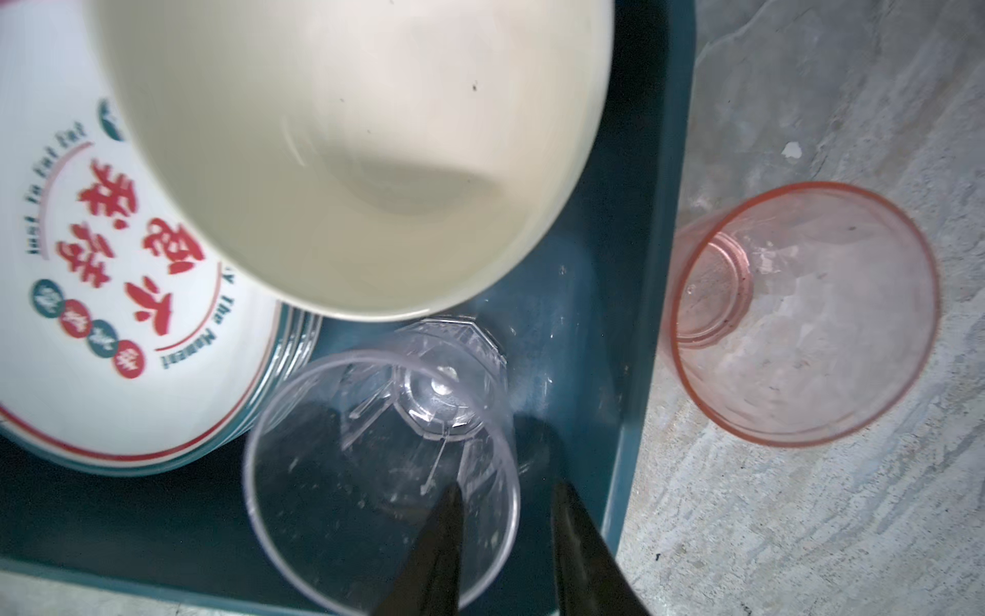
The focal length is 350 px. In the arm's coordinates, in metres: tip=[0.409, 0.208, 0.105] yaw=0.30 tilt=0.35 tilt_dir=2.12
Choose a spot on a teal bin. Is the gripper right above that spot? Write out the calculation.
Teal bin: pixel (155, 535)
Spot straight below the gripper: (517, 379)
Offset right in the picture ≈ -0.163 m
Offset up in the picture ≈ -0.055 m
Picture right, in the arm's axes = (cos(yaw), sin(yaw)) = (cos(0.30), sin(0.30)) = (0.955, 0.296)
Picture up, in the arm's axes = (-sin(yaw), cos(yaw)) = (-0.296, 0.955)
Move = offset right × picture right + offset up × picture up = -0.163 × (0.955, 0.296) + (-0.055) × (-0.296, 0.955) = (-0.139, -0.101) m
Goal = tip + move = (0.409, 0.208) + (-0.139, -0.101) = (0.270, 0.107) m
Length of the move = √((-0.139)² + (-0.101)²) = 0.172 m
Lined up (within 0.02 m)? 0.172 ≥ 0.02, so no
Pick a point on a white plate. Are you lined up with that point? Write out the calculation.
White plate: pixel (138, 332)
Spot straight below the gripper: (517, 379)
Offset right in the picture ≈ -0.185 m
Offset up in the picture ≈ 0.028 m
Picture right, in the arm's axes = (cos(yaw), sin(yaw)) = (cos(0.30), sin(0.30)) = (0.955, 0.296)
Picture up, in the arm's axes = (-sin(yaw), cos(yaw)) = (-0.296, 0.955)
Move = offset right × picture right + offset up × picture up = -0.185 × (0.955, 0.296) + 0.028 × (-0.296, 0.955) = (-0.185, -0.028) m
Goal = tip + move = (0.409, 0.208) + (-0.185, -0.028) = (0.224, 0.180) m
Length of the move = √((-0.185)² + (-0.028)²) = 0.187 m
Lined up (within 0.02 m)? 0.187 ≥ 0.02, so no
